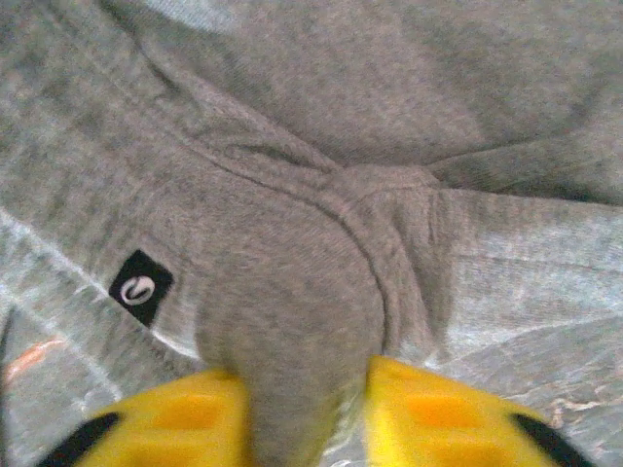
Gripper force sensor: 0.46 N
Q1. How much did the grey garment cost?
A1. The photo can't show what the garment cost.

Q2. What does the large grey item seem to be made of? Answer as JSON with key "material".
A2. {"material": "fabric"}

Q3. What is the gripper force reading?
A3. The gripper force sensor reads 0.46 N.

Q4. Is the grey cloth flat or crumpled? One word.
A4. Crumpled

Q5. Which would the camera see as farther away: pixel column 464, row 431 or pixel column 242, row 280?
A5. pixel column 242, row 280

